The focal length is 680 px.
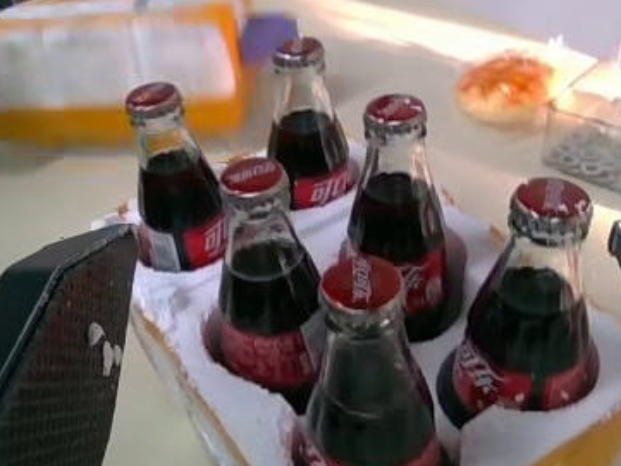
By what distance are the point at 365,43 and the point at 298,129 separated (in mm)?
418

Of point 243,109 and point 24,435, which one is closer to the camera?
point 24,435

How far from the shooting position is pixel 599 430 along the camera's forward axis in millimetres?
271

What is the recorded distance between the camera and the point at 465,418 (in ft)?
0.948

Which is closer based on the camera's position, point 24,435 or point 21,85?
point 24,435

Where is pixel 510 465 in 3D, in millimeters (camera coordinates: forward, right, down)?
(253, 72, 84)

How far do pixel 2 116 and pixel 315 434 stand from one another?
19.46 inches

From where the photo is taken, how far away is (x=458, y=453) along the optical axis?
27.5 cm

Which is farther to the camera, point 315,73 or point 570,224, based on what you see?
point 315,73

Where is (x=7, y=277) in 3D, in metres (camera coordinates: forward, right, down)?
(0.075, -0.034, 0.005)

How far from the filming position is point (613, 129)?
53.2 cm

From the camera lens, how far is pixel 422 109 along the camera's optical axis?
11.65 inches

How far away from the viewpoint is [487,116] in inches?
23.66

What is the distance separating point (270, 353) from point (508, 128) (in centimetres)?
38.2

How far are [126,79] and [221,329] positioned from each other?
1.143 feet

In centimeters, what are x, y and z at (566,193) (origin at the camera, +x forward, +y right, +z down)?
(24.6, 9.1, -1.4)

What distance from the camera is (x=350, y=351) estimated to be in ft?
0.715

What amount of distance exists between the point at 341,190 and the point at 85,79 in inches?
12.11

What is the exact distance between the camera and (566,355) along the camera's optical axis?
0.263 m

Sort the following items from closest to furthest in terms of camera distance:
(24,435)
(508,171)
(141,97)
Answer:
1. (24,435)
2. (141,97)
3. (508,171)

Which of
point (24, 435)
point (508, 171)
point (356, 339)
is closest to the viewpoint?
point (24, 435)

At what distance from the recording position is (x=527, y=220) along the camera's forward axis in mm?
242

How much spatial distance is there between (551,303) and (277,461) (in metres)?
0.119
